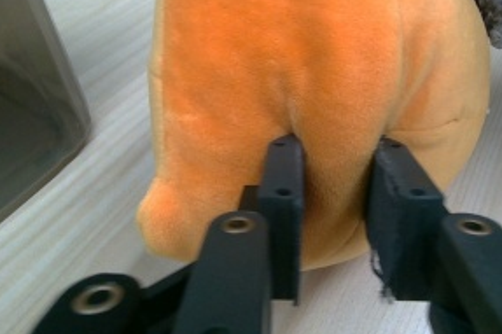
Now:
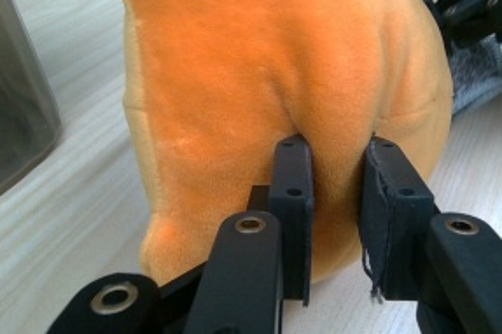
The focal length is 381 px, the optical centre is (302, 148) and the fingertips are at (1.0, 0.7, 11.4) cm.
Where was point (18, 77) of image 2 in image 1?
[50, 76]
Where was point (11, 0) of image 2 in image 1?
[43, 1]
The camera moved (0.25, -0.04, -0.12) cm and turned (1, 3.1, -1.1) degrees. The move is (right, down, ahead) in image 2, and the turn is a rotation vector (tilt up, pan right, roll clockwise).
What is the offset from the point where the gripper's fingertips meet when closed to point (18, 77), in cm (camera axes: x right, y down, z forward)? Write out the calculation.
Same point in image 1: (50, 76)
Lens distortion: small
With the camera's turn undone = (50, 76) rotated by (-1, -3.1, 1.1) degrees = (22, 75)
Shift in x = 22 - 18 = 4 px, too small to triangulate
Estimated depth ≈ 15.8 cm
Right of the camera = (x - centre x) × depth / focal length = (18 - 302) × 15.8 / 381 = -11.8 cm
Down from the camera = (y - centre y) × depth / focal length = (77 - 148) × 15.8 / 381 = -2.9 cm
From the fingertips = (right, down, depth) - fingertips = (-11.8, -2.9, 15.8) - (1.0, 0.7, 11.4) = (-12.8, -3.6, 4.4) cm
Between the fingers? no
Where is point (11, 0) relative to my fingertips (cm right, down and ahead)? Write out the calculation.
Same point in image 1: (43, 1)
Lens distortion: small
With the camera's turn undone = (43, 1) rotated by (-1, -3.1, 1.1) degrees = (17, -2)
Shift in x = 17 - 11 = 6 px, too small to triangulate
Estimated depth ≈ 14.6 cm
Right of the camera ≈ -11.3 cm
Down from the camera ≈ -5.7 cm
From the fingertips = (right, down, depth) - fingertips = (-11.3, -5.7, 14.6) - (1.0, 0.7, 11.4) = (-12.3, -6.4, 3.2) cm
Between the fingers? no
